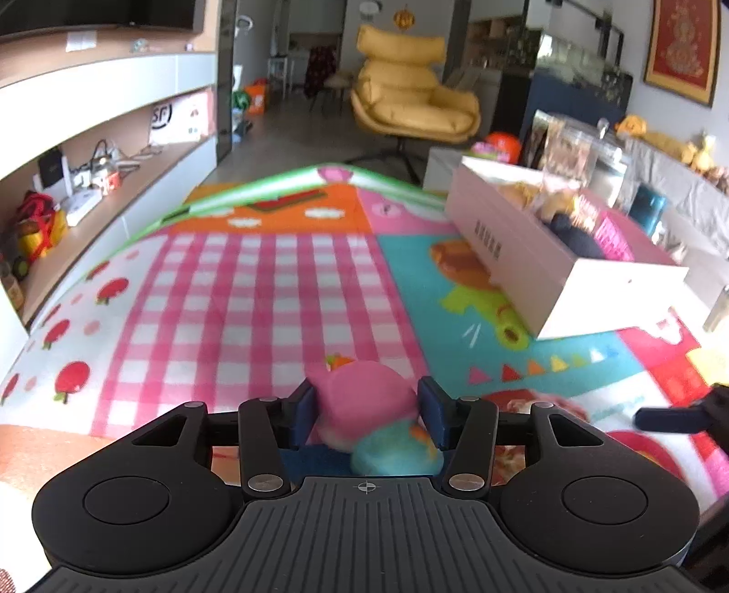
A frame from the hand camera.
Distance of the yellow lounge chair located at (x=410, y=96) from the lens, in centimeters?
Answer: Somewhere near 191.9 cm.
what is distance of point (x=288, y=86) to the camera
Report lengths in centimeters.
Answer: That's 433.5 cm.
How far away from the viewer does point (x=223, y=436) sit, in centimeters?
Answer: Approximately 8.6 cm.
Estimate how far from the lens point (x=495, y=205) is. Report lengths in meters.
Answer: Approximately 0.271 m.
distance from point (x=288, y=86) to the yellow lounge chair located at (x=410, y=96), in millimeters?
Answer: 3402 mm or so.
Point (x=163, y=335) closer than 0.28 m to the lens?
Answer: Yep
